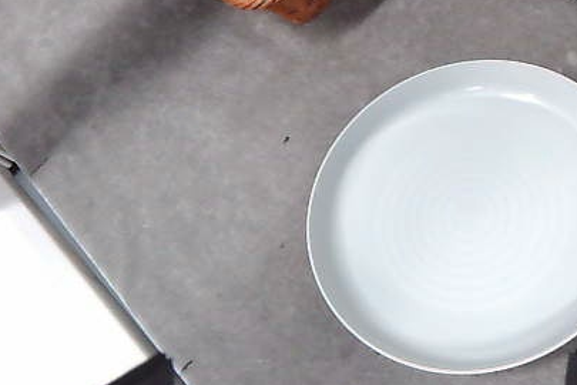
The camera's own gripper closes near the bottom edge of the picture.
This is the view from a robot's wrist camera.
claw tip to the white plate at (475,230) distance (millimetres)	246
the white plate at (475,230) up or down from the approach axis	down
